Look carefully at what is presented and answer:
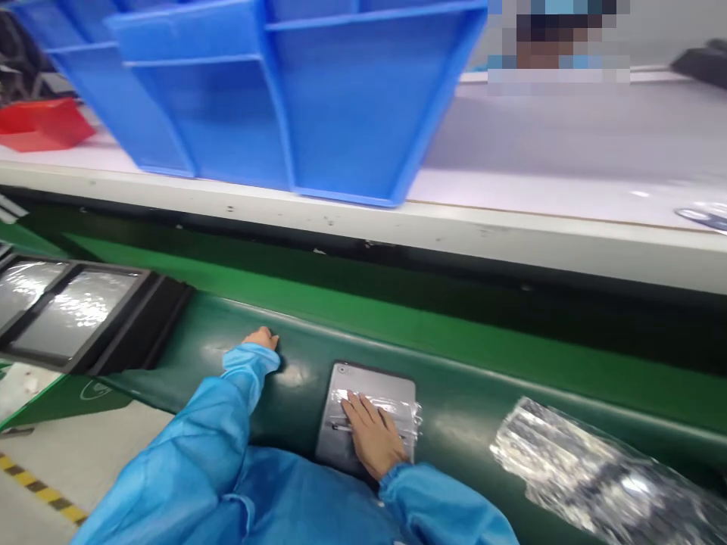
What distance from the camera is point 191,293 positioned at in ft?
1.833

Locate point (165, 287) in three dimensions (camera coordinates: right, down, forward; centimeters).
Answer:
(-47.1, 4.9, 46.8)

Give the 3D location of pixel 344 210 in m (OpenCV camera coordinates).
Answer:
(-0.019, -0.081, 0.242)

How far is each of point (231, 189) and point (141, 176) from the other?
13.1 centimetres

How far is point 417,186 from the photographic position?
403mm

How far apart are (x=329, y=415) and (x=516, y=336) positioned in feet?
1.714

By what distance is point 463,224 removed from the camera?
0.250 metres

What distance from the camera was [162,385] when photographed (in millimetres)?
424

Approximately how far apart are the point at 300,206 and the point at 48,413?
143.4 cm

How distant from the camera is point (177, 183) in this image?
0.234 m

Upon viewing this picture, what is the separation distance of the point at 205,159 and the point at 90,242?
119.6 centimetres

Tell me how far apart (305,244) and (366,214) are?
571mm

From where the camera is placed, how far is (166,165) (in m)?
0.226

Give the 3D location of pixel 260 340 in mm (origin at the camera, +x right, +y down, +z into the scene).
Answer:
(-221, 205, 494)

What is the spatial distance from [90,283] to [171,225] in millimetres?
431

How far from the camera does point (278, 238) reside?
0.775m

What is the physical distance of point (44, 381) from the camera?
49.1 cm

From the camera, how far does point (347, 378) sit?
520mm
